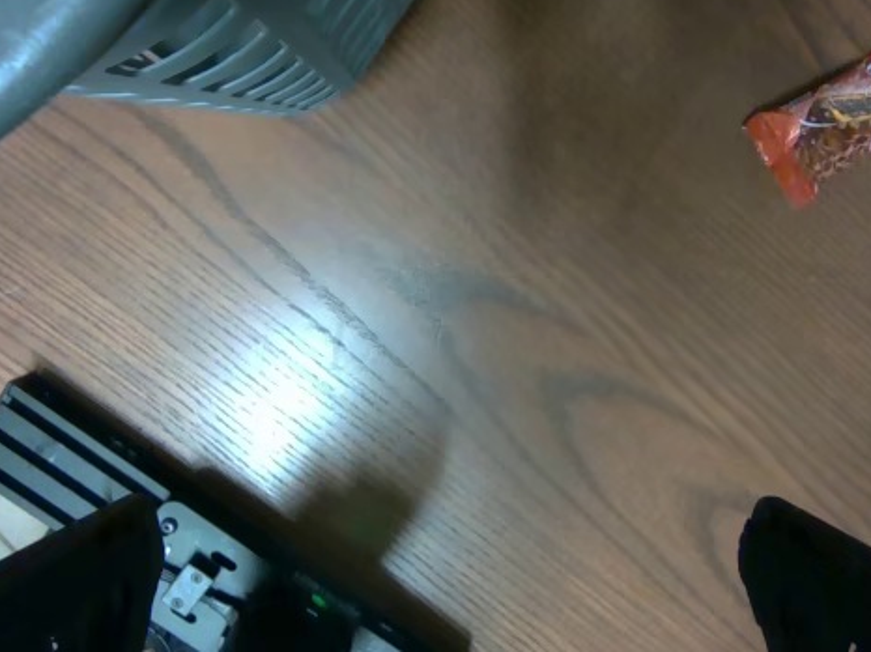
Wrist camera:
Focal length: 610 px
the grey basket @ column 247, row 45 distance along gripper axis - 3.4 inches
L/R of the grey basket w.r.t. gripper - left
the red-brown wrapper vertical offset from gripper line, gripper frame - 1.0 inches up
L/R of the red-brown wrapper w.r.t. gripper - right
